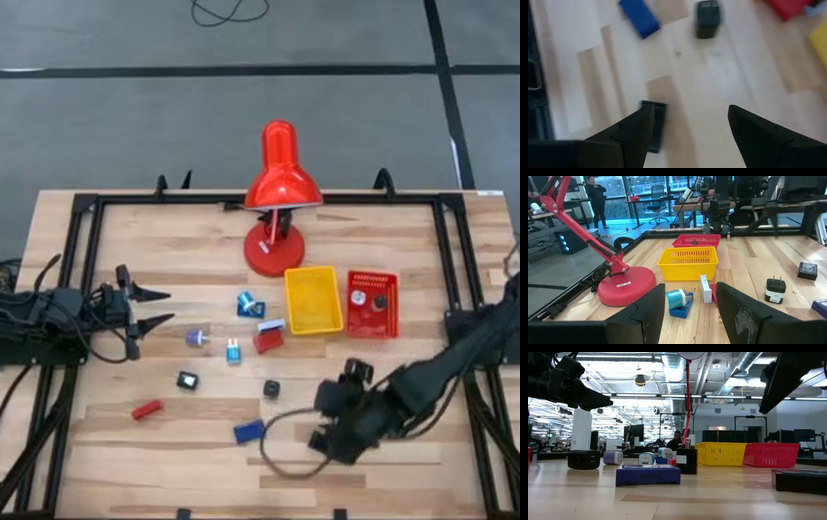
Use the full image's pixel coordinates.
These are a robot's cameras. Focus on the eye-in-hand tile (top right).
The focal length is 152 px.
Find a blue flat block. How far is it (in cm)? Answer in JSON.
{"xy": [639, 17], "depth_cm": 20.2}
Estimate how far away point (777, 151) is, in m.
0.061
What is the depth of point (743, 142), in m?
0.086
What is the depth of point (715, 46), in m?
0.208
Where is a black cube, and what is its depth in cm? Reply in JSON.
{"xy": [708, 17], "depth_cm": 17.3}
